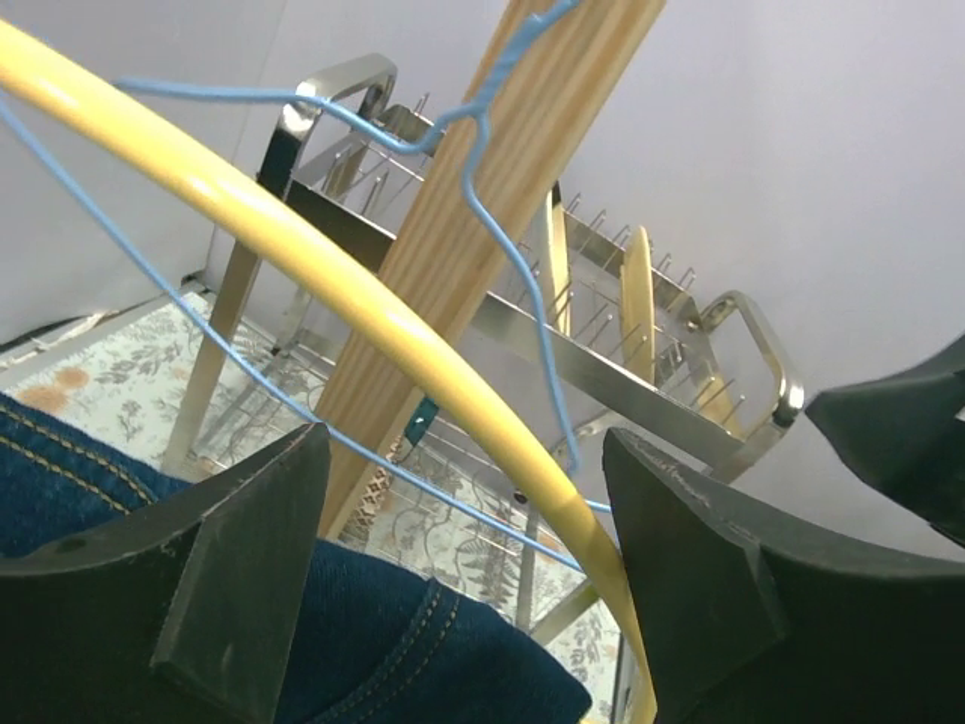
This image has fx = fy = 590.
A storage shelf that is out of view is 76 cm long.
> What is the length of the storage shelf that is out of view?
76 cm
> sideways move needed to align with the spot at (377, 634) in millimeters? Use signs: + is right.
-21
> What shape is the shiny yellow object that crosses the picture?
A long, curved rod
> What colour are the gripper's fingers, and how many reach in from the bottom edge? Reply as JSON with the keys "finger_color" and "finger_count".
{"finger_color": "dark grey", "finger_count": 2}
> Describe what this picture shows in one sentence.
Two dark gripper fingers are in front of dark blue denim, a curved yellow rod and thin blue wire, with a wooden plank and a metal rack behind them against a pale wall.
